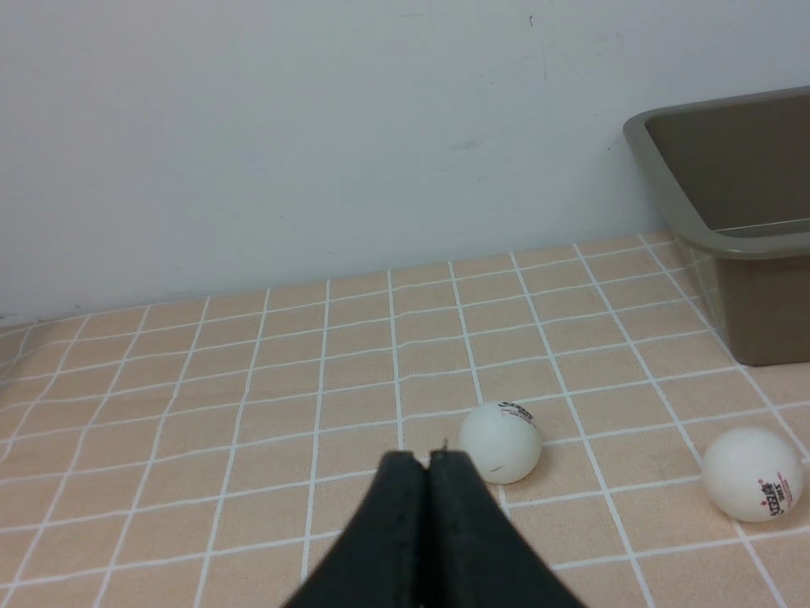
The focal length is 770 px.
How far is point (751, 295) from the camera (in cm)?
37.6
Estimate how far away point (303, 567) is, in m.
0.339
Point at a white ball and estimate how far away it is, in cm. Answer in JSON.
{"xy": [754, 479], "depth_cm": 30.5}
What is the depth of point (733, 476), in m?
0.309
